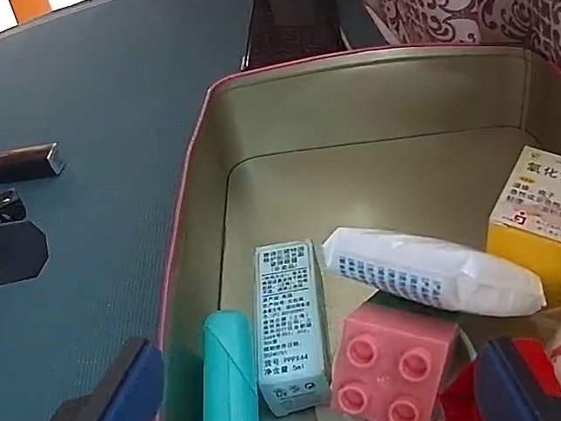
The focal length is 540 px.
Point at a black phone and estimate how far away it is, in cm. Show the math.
Location: (291, 19)
Opposite edges: (249, 30), (338, 13)
Size in the image = √((338 - 249)² + (30 - 13)²) = 91 px
Physical size ≈ 7.7 cm
Distance from the camera = focal length × physical size / size in the image = 540 × 7.7 / 91 = 45.7 cm
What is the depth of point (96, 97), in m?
0.413
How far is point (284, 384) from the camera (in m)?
0.175
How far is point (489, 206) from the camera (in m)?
0.257
